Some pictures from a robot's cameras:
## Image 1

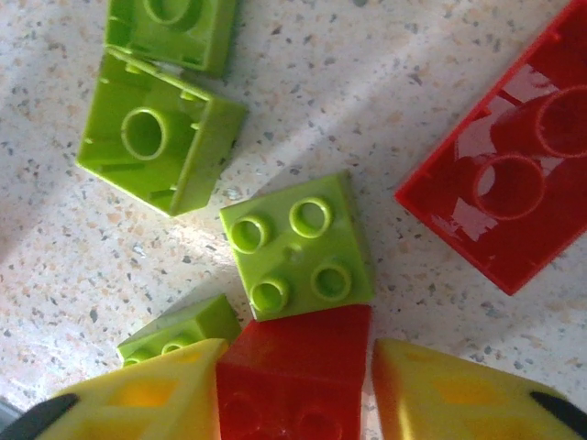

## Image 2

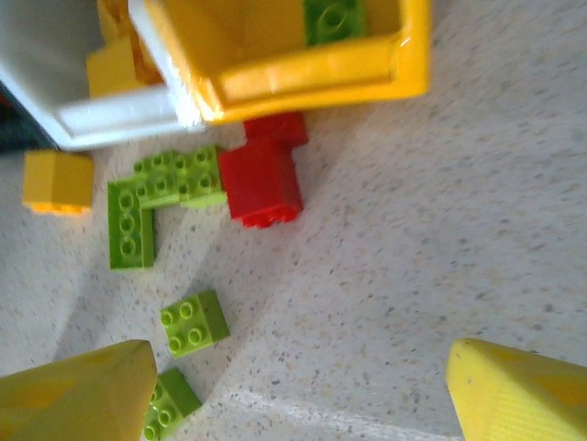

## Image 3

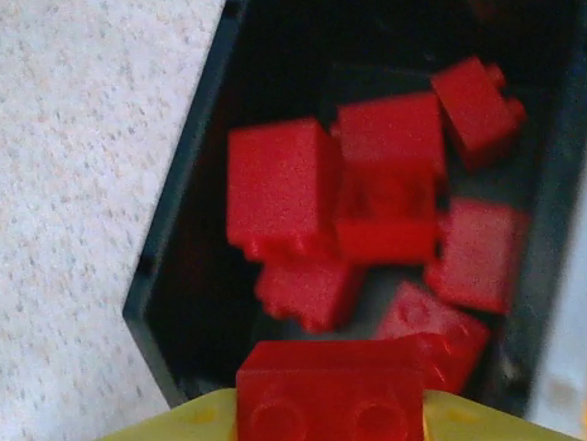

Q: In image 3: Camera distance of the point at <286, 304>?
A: 18.6 cm, roughly.
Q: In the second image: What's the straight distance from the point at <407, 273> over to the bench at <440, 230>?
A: They're about 2.8 cm apart.
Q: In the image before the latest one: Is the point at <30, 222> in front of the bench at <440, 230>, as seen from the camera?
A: No
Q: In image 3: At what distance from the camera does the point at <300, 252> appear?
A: About 16.6 cm.
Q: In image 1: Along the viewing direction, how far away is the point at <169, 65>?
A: I'd say 10.6 cm.
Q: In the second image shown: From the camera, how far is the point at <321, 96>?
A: 17.5 cm, roughly.
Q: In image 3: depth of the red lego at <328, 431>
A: Depth: 7.5 cm.
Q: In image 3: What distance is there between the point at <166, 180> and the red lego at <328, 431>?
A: Somewhere around 11.0 cm.
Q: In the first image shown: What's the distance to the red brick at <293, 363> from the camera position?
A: Roughly 7.4 cm from the viewpoint.
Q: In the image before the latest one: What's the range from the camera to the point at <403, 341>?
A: Depth: 18.8 cm.
